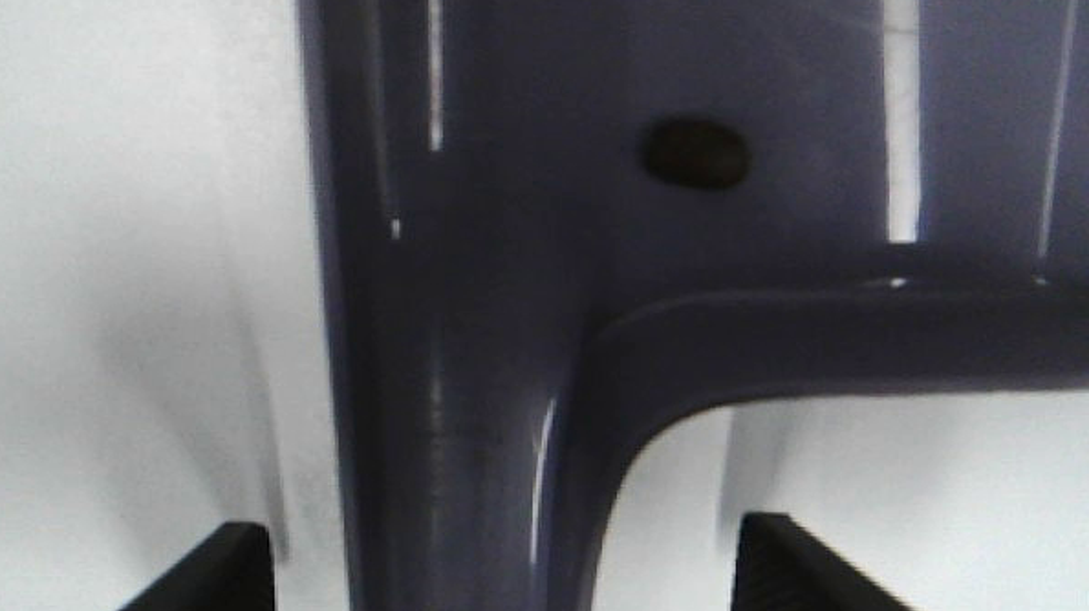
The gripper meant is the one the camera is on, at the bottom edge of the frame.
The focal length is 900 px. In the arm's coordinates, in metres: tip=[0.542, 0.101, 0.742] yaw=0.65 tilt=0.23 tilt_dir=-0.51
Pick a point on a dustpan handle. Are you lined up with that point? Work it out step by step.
Dustpan handle: at (469, 551)
Going straight down, the gripper lands at: (490, 515)
Offset right in the image ≈ -0.003 m
Offset up in the image ≈ -0.006 m
Image right, in the arm's axes = (cos(yaw), sin(yaw)) = (cos(0.65), sin(0.65)) = (0.796, 0.605)
Image up, in the arm's axes = (-sin(yaw), cos(yaw)) = (-0.605, 0.796)
Move = offset right * image right + offset up * image up = -0.003 * (0.796, 0.605) + (-0.006) * (-0.605, 0.796) = (0.001, -0.007) m
Target = tip + move = (0.542, 0.101) + (0.001, -0.007) = (0.543, 0.094) m
Length of the move = sqrt(0.001^2 + (-0.007)^2) = 0.007 m
Lined up (within 0.02 m)? 0.007 < 0.02, so yes
